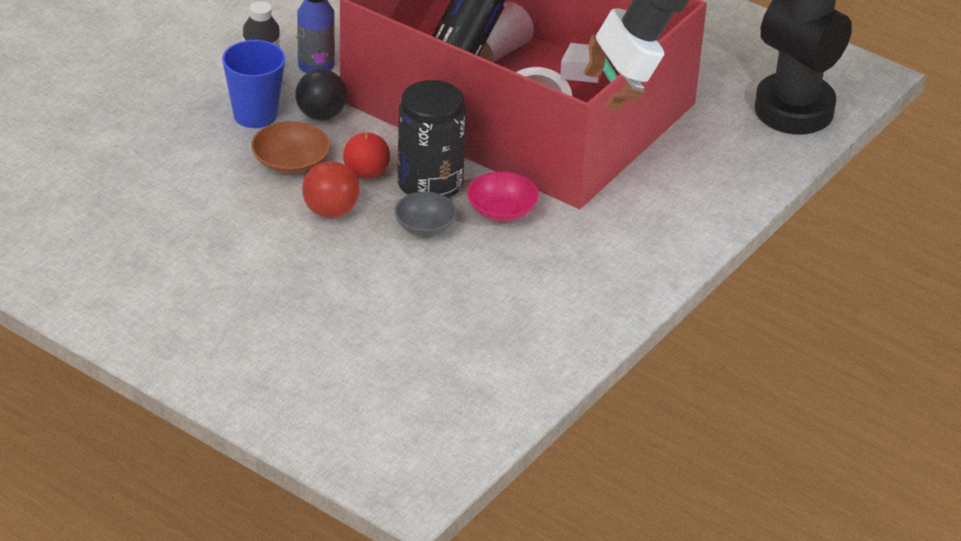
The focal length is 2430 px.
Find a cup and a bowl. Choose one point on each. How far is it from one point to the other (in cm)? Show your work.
Cup: pixel (508, 32), depth ≈ 345.0 cm
Bowl: pixel (290, 146), depth ≈ 331.0 cm
Offset across the image ≈ 34.3 cm
Depth offset = 345.0 − 331.0 = 14.0 cm
Distance = √(offset across the image² + depth offset²) = √(34.3² + 14.0²) = 37.0 cm
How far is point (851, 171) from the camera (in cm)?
474.1
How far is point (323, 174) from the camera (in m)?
3.16
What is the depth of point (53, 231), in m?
3.16
